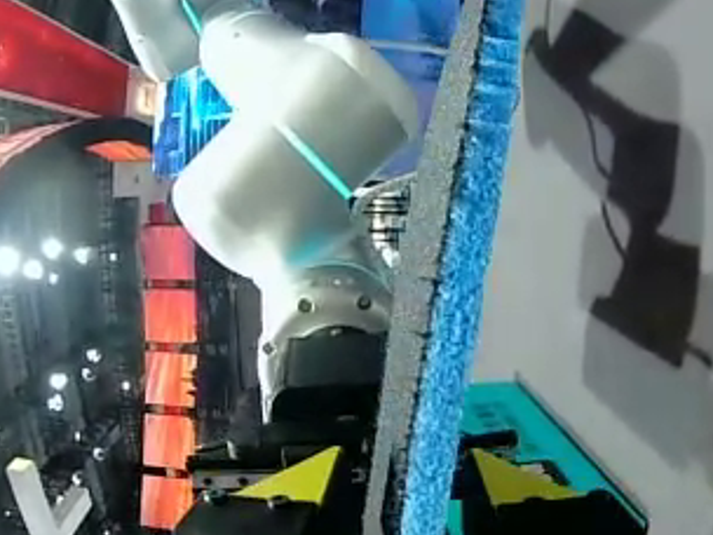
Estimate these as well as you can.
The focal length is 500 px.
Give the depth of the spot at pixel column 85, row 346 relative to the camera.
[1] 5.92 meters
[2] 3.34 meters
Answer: 1
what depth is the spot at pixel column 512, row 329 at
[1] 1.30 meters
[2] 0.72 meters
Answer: 2
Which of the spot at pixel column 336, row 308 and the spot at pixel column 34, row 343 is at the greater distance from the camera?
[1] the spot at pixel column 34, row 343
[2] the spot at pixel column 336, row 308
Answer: 1
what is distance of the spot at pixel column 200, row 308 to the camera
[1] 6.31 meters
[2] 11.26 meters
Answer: 1
